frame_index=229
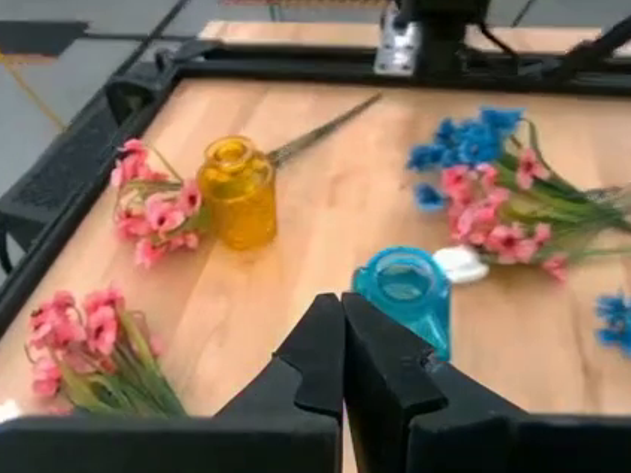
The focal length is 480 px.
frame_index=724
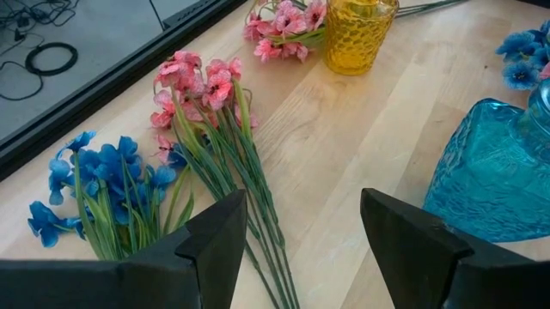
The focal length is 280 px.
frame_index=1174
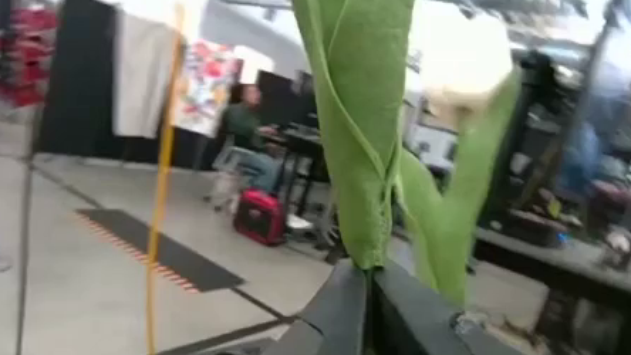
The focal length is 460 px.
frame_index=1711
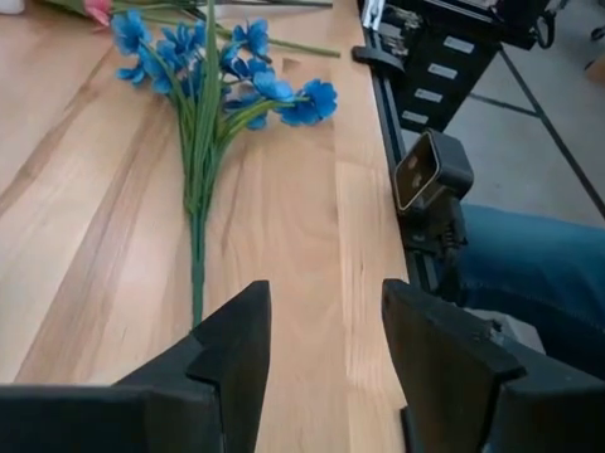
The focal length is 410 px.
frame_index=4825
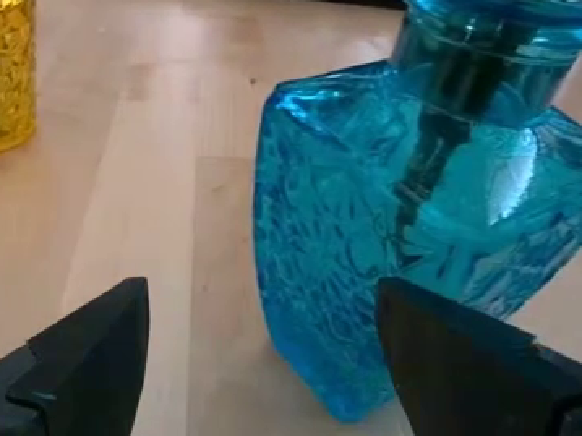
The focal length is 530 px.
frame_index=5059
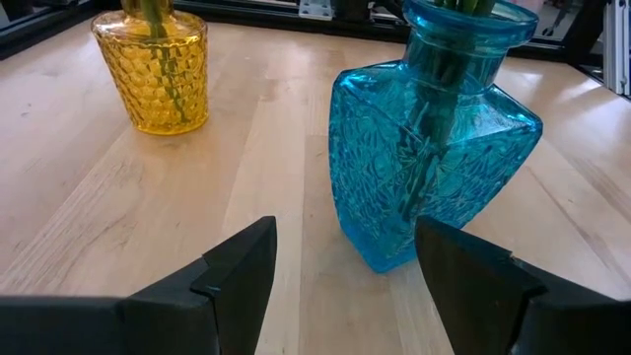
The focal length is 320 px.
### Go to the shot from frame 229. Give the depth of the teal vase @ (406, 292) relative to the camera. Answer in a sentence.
I'd say 0.294 metres.

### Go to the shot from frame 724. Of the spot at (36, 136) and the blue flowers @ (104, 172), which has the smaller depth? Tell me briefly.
Going with the blue flowers @ (104, 172).

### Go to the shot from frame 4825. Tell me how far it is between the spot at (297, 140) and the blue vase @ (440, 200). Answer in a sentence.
I'd say 0.036 metres.

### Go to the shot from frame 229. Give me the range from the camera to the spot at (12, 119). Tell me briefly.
2.303 metres or so.

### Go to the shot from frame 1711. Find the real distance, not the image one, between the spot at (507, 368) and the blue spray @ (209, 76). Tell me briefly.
About 0.246 metres apart.

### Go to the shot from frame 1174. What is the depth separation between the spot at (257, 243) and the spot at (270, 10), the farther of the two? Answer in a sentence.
I'd say 1.492 metres.

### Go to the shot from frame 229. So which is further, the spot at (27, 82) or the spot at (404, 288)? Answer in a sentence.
The spot at (27, 82) is the more distant one.

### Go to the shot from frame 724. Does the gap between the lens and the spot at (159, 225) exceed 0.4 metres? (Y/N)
N.

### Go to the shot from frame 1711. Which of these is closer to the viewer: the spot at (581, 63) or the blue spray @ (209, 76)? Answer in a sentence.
It's the blue spray @ (209, 76).

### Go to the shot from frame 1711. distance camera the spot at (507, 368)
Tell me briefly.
Around 0.062 metres.

